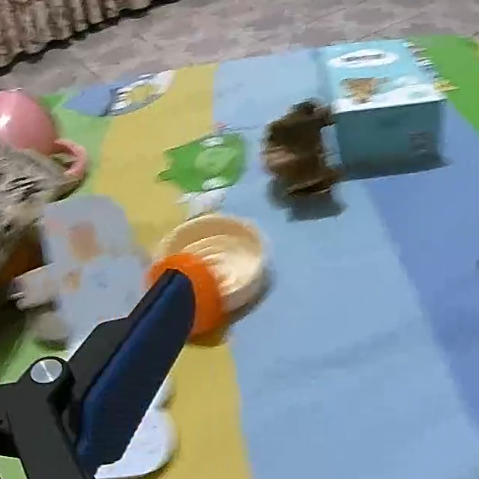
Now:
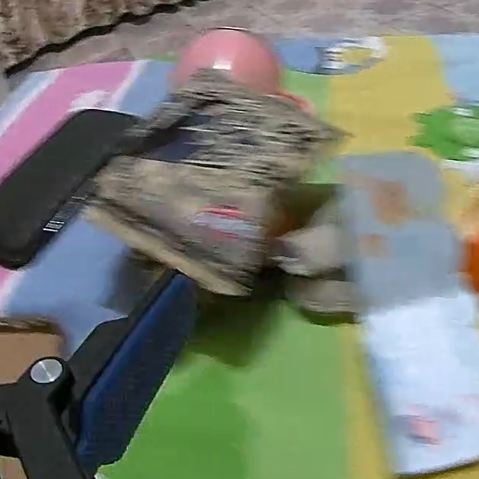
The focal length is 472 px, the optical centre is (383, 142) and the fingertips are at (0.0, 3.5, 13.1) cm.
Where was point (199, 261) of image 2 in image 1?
out of view
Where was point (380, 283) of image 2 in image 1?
[75, 314]
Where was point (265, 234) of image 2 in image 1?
out of view
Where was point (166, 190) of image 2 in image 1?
out of view
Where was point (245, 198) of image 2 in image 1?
out of view
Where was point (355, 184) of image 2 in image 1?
[56, 227]
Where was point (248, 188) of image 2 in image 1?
out of view
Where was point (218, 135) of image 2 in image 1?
out of view
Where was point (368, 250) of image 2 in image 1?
[67, 285]
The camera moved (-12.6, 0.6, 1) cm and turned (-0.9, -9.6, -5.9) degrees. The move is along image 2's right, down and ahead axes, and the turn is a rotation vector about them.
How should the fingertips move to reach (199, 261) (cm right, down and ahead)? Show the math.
In image 1: out of view, so can't triangulate
Estimated depth ≈ 17.3 cm
Right of the camera ≈ -7.3 cm
Down from the camera ≈ 4.7 cm
Offset = (right, down, depth) - fingertips = (-7.3, 4.7, 17.3) - (0.0, 3.5, 13.1) = (-7.3, 1.2, 4.2) cm
Between the fingers? no
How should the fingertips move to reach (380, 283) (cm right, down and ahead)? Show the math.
In image 1: (75, 314)
Lens distortion: too large to triangulate
Estimated depth ≈ 19.8 cm
Right of the camera ≈ -0.1 cm
Down from the camera ≈ 6.1 cm
Offset = (right, down, depth) - fingertips = (-0.1, 6.1, 19.8) - (0.0, 3.5, 13.1) = (-0.1, 2.6, 6.7) cm
Between the fingers? no
